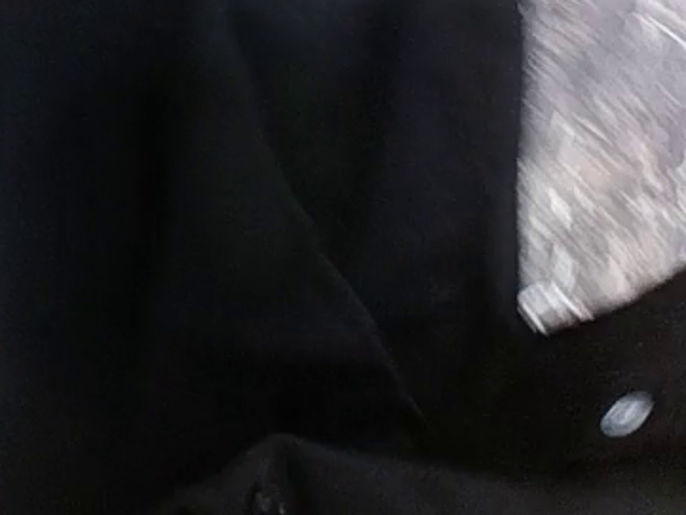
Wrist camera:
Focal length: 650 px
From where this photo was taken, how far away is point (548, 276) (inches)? 13.8
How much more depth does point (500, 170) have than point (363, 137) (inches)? 2.4
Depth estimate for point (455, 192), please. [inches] 10.7
